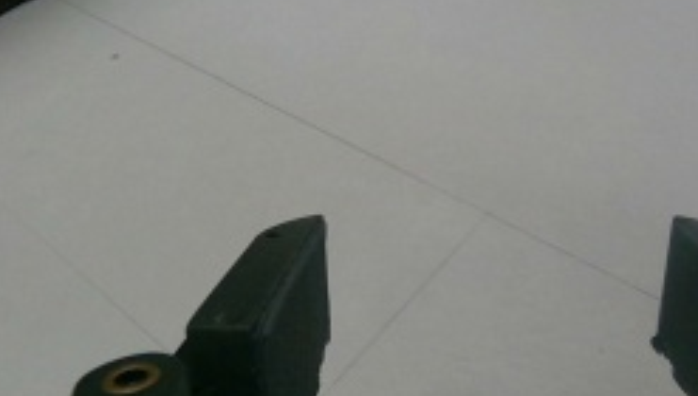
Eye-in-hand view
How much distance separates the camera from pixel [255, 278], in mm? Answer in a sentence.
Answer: Relative to the camera, pixel [255, 278] sits at a depth of 83 mm.
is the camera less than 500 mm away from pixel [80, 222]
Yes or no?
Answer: Yes.
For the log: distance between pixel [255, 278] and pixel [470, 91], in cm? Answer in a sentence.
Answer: From pixel [255, 278] to pixel [470, 91] it is 17 cm.
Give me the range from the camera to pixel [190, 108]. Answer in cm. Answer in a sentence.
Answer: From the lens, pixel [190, 108] is about 26 cm away.
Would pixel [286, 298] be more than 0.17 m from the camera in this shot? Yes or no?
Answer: No.
